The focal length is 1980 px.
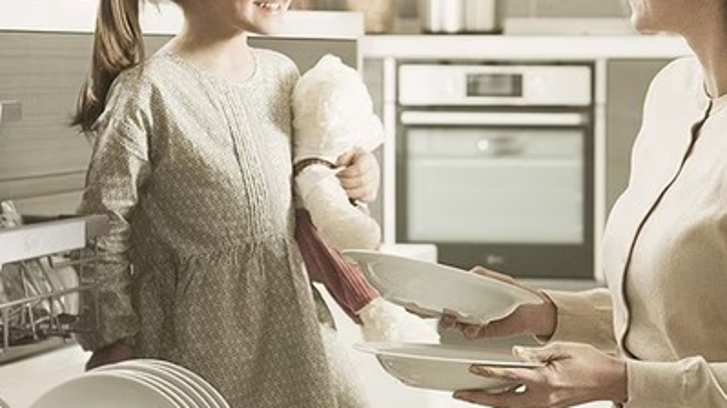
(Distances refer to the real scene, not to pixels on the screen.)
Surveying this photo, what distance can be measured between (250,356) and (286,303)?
3.0 inches

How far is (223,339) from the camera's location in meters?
2.25

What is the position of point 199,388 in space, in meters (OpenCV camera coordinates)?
(-0.16, 0.18, 1.93)

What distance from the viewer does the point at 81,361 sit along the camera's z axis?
268 centimetres

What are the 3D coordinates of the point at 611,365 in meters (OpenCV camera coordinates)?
(0.22, 0.14, 1.75)

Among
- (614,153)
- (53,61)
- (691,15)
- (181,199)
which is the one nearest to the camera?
(691,15)

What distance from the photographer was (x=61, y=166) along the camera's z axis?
272 cm

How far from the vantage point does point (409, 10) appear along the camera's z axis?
6368 millimetres

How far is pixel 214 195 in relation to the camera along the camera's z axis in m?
2.25

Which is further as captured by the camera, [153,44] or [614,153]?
[614,153]

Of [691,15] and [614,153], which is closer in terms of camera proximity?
[691,15]

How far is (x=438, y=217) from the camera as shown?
5709mm

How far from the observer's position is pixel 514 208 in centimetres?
564

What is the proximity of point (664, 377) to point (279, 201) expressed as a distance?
0.70 metres

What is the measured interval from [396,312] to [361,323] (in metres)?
0.06

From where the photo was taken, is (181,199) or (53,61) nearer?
(181,199)

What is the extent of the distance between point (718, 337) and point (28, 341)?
2.44 ft

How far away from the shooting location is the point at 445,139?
5.65 metres

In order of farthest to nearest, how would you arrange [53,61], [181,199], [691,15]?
[53,61] > [181,199] > [691,15]

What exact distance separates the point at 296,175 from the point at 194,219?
171 millimetres

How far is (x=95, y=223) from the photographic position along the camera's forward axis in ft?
6.57

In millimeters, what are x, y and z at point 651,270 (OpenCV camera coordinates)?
(271, 63, 1864)

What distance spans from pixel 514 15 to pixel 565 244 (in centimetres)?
100
